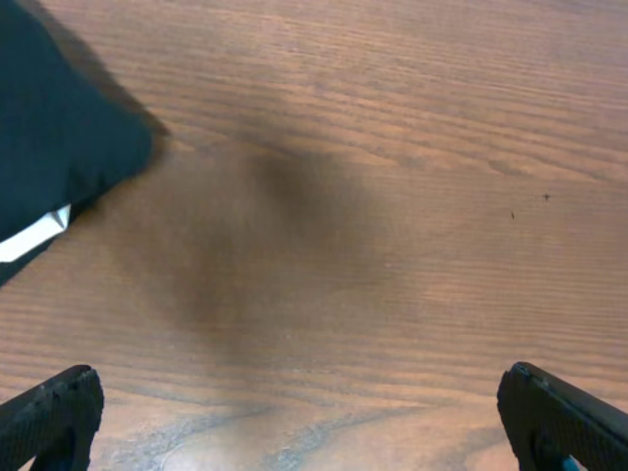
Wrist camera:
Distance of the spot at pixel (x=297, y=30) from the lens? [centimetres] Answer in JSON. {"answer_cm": 37.0}
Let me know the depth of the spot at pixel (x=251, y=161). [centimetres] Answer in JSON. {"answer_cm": 32.6}
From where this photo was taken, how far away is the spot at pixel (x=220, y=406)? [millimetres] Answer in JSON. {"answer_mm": 270}
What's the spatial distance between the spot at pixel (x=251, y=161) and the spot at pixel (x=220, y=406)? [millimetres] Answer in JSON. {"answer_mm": 176}
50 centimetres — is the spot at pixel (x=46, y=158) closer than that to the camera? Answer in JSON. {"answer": true}
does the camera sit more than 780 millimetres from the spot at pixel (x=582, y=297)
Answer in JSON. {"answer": false}
